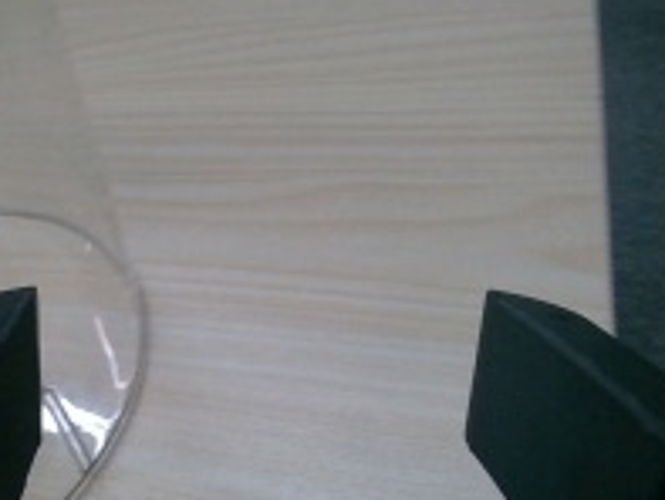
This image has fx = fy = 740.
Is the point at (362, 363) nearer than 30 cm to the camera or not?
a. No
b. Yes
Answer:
b.
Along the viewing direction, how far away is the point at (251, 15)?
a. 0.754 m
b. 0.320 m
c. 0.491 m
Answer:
b.
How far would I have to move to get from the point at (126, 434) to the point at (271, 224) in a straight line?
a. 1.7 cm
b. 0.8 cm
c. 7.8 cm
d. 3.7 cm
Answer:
c.
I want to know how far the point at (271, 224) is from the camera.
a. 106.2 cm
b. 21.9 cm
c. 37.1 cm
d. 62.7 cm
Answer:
b.
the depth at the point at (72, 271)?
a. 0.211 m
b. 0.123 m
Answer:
a.
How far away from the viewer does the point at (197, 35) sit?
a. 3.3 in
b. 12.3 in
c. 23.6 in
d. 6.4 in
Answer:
b.
